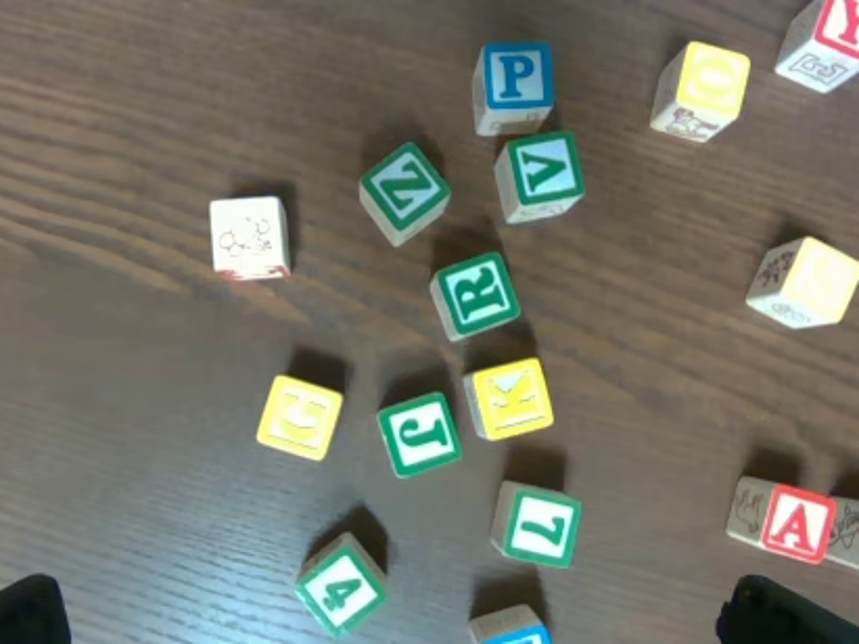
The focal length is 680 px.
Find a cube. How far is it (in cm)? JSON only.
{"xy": [513, 640], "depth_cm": 28.9}
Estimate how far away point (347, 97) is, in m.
0.33
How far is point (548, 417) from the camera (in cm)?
29.3
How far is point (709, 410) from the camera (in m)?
0.33
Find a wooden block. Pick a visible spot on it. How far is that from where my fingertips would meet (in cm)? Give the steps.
Where the fingertips would meet: at (382, 617), depth ~ 9.5 cm
Wooden block: at (406, 189), depth ~ 29.3 cm
Ahead = object depth - fingertip depth = 29.3 - 9.5 = 19.8 cm
Right of the fingertips ~ 0.8 cm
Down from the fingertips ~ -11.5 cm
Straight-line distance = sqrt(ahead**2 + right**2 + down**2) = sqrt(19.8**2 + 0.8**2 + (-11.5)**2) = 22.9 cm
